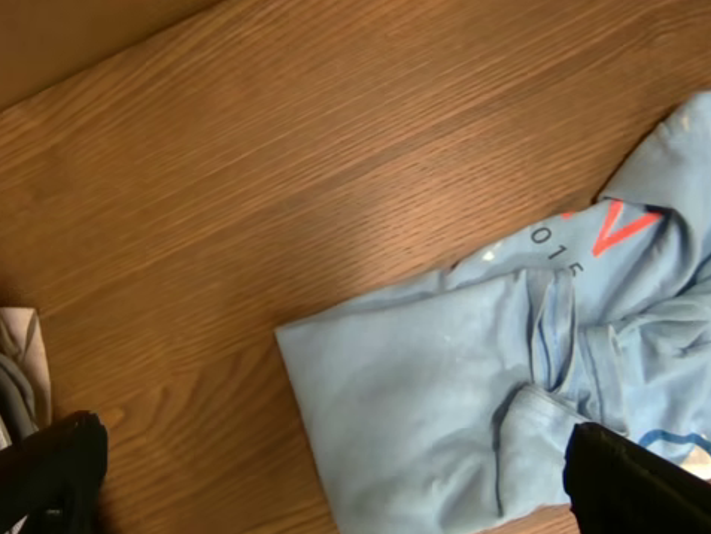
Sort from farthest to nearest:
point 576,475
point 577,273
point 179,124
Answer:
point 179,124
point 577,273
point 576,475

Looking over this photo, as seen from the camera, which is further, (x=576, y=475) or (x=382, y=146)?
(x=382, y=146)

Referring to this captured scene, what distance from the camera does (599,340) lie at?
0.34 meters

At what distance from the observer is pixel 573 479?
94 mm

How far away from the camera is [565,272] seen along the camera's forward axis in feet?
1.14

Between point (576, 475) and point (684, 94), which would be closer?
point (576, 475)

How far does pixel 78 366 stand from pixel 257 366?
14.0 cm

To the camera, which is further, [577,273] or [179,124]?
[179,124]

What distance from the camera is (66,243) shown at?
0.37 metres

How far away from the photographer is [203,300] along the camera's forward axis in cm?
36.5

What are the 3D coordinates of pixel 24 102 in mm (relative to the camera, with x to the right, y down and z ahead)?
(-265, -132, 374)

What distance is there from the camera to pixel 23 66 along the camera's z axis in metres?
0.34

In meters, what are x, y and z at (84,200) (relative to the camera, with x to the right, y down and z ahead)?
(-0.213, -0.052, 0.370)

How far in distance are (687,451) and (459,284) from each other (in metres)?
0.19

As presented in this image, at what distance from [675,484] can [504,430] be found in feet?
0.94

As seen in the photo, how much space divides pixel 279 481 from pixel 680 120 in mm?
381

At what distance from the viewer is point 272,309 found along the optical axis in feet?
1.19

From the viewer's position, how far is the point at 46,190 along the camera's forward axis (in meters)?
0.37

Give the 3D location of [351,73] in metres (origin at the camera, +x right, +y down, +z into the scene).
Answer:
(-0.004, -0.148, 0.371)

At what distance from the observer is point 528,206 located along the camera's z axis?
1.192 ft

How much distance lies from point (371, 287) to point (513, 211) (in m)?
0.12

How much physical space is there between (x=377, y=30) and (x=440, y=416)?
29.5 cm

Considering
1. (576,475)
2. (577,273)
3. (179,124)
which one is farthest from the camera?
(179,124)
